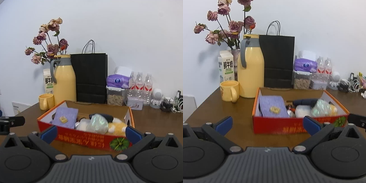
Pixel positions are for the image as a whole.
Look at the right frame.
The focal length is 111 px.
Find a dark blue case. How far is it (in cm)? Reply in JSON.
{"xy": [304, 101], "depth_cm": 40.4}
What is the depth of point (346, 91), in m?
0.694
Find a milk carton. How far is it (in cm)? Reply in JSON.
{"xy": [226, 67], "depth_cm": 58.4}
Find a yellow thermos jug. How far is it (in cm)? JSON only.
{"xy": [251, 73], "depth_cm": 51.5}
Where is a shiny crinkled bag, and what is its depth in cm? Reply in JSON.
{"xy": [320, 107], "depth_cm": 30.3}
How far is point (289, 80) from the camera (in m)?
0.671
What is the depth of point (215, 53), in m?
0.724
